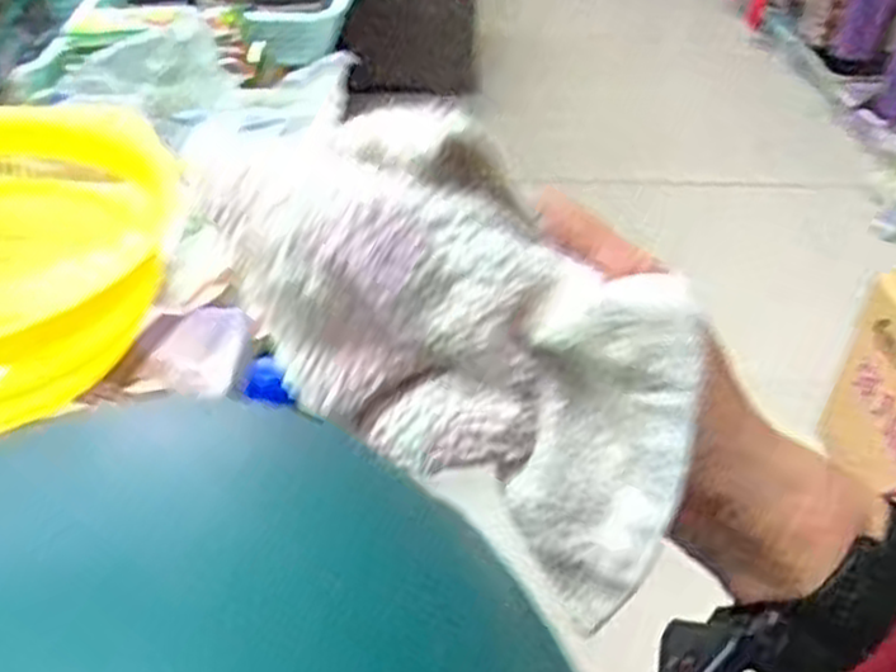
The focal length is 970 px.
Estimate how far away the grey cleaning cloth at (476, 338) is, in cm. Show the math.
Edges: (193, 147), (667, 531)
Physical span: about 20.1 cm
Span in pixels = sqrt((667 - 193)^2 + (531 - 147)^2) = 610 px
Distance from the camera = focal length * physical span / span in pixels = 970 * 20.1 / 610 = 32.0 cm
